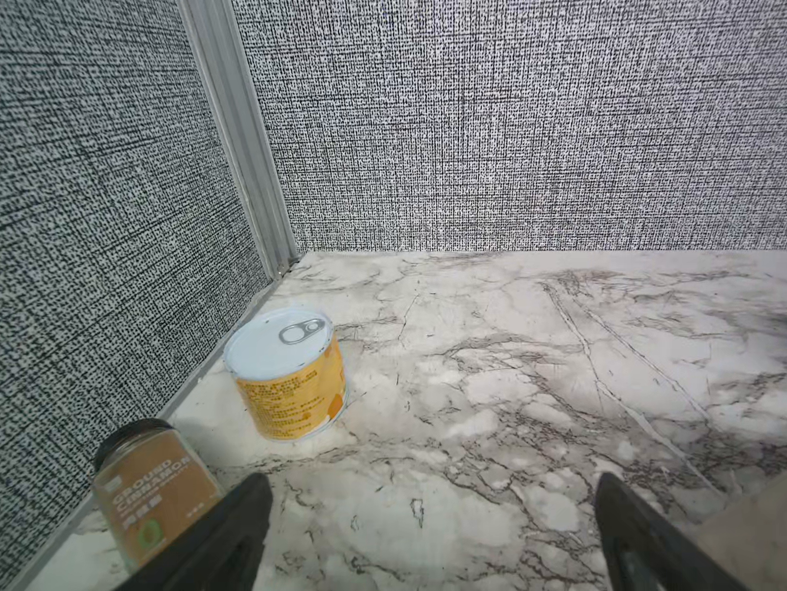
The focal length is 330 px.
Relative to my fingertips, how far to the side is the yellow can? Tell me briefly. Answer: 9.9 centimeters to the left, more or less.
Robot self-check: advance 20 centimeters in gripper direction; still short of the yellow can? Return a boolean. Answer: False
